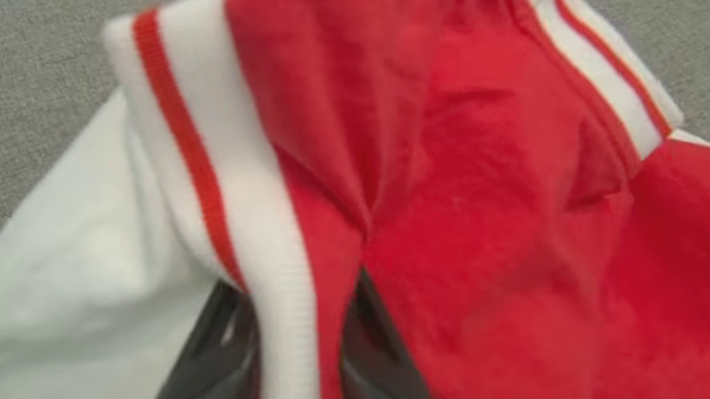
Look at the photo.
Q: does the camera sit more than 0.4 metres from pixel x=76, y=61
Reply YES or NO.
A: NO.
